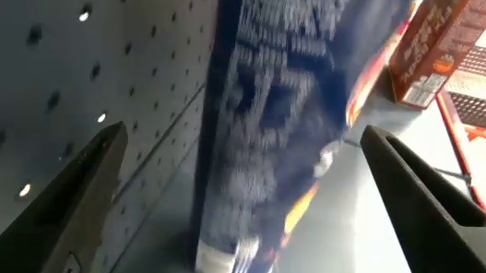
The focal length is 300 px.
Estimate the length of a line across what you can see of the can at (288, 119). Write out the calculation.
Actual span ≈ 6.2 cm
Edge pixels: (208, 79), (340, 145)
Apparent span = sqrt((340 - 208)^2 + (145 - 79)^2) = 148 px
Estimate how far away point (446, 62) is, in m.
0.37
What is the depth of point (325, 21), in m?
0.09
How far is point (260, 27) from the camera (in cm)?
9.2
